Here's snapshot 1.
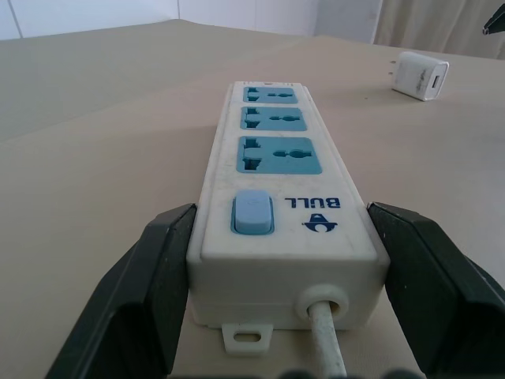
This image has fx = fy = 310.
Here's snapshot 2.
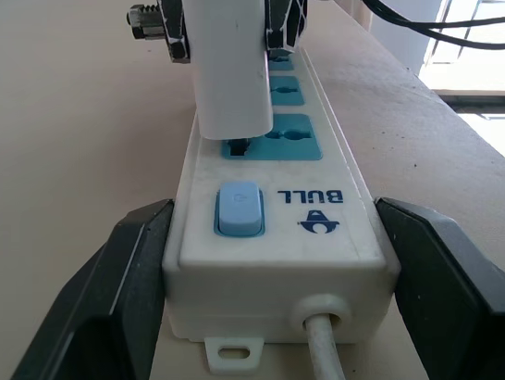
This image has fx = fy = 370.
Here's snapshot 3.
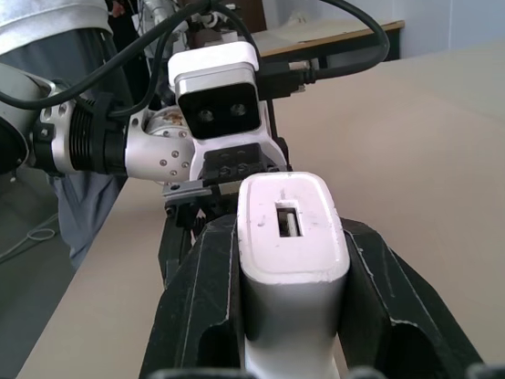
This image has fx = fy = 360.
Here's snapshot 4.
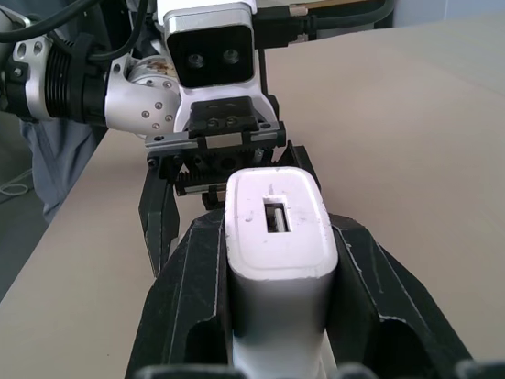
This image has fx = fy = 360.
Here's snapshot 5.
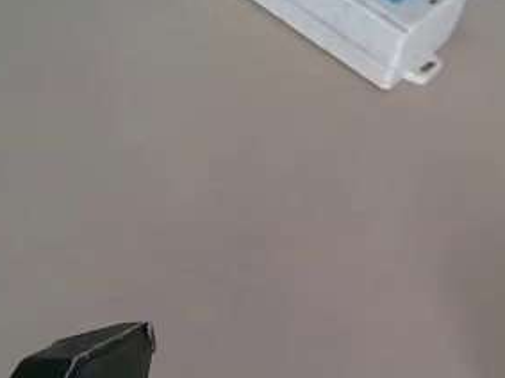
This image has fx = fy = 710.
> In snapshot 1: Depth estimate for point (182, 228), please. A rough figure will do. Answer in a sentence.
Looking through the camera, point (182, 228) is about 0.08 m away.
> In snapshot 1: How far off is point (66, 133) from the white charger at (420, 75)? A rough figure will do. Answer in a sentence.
The white charger at (420, 75) and point (66, 133) are 0.32 m apart.
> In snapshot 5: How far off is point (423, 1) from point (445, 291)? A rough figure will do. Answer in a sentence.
The distance from point (445, 291) to point (423, 1) is 0.14 m.
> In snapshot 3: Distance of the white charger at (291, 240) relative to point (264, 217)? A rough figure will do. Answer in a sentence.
The white charger at (291, 240) lies at a distance from point (264, 217) of about 0.01 m.
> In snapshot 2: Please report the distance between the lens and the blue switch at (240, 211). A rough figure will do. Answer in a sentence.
The distance between the lens and the blue switch at (240, 211) is 0.09 m.
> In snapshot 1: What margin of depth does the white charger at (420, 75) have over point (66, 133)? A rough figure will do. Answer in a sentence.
The depth offset of the white charger at (420, 75) relative to point (66, 133) is 0.08 m.
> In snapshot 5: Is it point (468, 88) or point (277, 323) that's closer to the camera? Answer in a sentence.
In the comparison between point (468, 88) and point (277, 323), the closer to the camera is point (277, 323).
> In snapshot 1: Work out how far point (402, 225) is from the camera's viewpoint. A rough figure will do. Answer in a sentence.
The picture puts point (402, 225) at a depth of 0.08 m.
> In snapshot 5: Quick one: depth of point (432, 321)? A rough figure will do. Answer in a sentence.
From where the picture was taken, point (432, 321) is about 0.26 m away.
